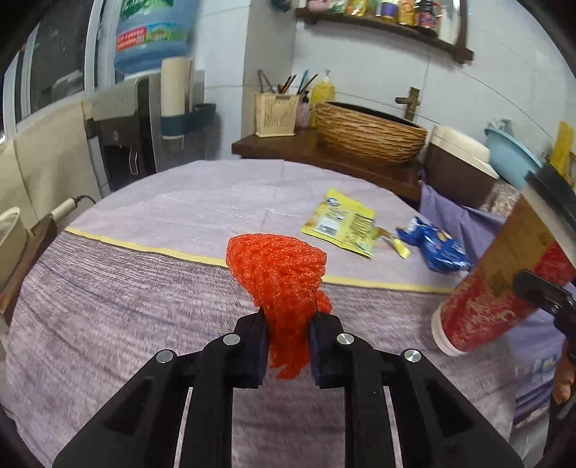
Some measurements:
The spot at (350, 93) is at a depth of 0.776 m.
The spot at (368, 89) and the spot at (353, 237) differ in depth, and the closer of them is the spot at (353, 237).
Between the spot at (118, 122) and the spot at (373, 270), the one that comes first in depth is the spot at (373, 270).
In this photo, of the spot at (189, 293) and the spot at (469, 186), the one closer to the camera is the spot at (189, 293).
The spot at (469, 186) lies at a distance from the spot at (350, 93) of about 0.645 m.
